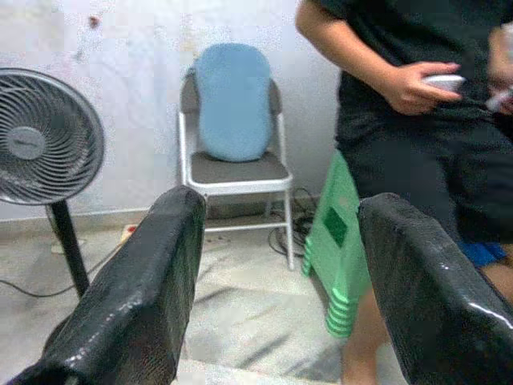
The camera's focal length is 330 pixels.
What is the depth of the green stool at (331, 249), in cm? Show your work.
Physical size ≈ 45.8 cm
Edge pixels: (323, 186), (344, 337)
Apparent size = √((344 - 323)² + (337 - 186)²) = 152 px
Distance = focal length · physical size / apparent size = 330 · 45.8 / 152 = 99.4 cm
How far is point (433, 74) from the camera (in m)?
0.626
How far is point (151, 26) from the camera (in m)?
1.146
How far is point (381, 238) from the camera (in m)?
0.085
